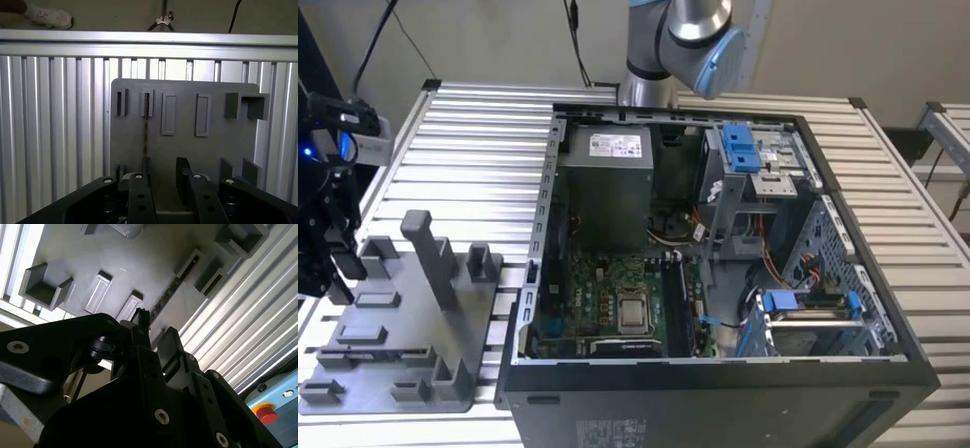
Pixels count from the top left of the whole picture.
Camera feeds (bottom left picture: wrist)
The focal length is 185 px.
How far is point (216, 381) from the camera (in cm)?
10.6
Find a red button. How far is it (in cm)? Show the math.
Location: (266, 412)
Opposite edges: (261, 403), (268, 423)
Size in the image = sqrt((268 - 261)^2 + (423 - 403)^2) = 21 px
Physical size ≈ 3.3 cm
Distance = focal length * physical size / size in the image = 185 * 3.3 / 21 = 29.1 cm
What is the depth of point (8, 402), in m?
0.06
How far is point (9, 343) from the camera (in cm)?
6.5
